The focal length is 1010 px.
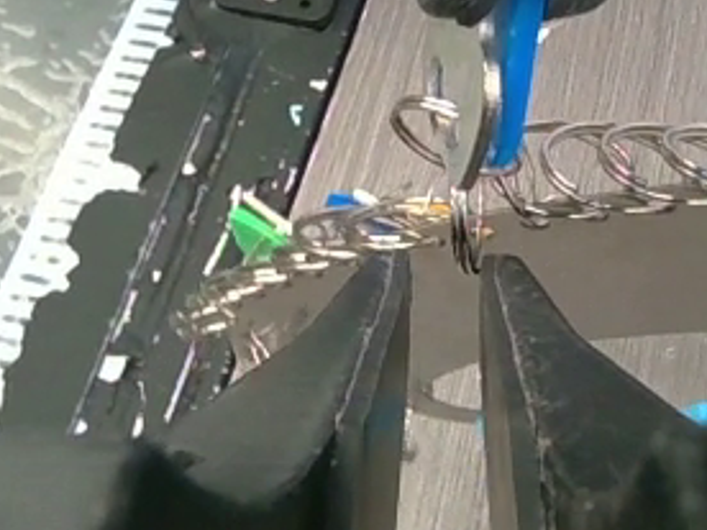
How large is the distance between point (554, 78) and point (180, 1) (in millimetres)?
218

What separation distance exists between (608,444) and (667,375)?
0.40m

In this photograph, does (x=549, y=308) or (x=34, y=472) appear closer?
(x=34, y=472)

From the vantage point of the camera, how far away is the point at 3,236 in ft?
1.76

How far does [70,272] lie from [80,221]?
28 millimetres

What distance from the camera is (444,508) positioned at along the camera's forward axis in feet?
1.48

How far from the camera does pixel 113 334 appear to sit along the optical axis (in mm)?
507

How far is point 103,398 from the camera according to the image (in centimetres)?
49.6

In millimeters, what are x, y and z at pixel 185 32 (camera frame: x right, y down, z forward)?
(-93, -131, 565)

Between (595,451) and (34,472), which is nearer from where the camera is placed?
(34,472)

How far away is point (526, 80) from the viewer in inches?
4.01

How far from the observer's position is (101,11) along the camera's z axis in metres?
0.58

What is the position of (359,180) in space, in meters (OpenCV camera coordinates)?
(0.004, -0.044, 0.517)

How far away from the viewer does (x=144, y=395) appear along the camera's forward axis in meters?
0.49

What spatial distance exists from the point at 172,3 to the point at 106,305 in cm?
18.1

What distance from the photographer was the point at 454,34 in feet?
0.35

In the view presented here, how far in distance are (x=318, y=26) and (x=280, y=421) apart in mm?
485

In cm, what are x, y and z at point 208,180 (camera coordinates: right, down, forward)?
(-7.4, -4.5, 53.1)

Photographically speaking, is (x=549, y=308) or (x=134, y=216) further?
(x=134, y=216)

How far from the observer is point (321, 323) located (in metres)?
0.12

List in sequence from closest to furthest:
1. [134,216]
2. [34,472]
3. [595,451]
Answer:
[34,472], [595,451], [134,216]

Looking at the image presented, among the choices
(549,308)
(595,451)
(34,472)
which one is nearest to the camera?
(34,472)

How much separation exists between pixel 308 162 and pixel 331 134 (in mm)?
19
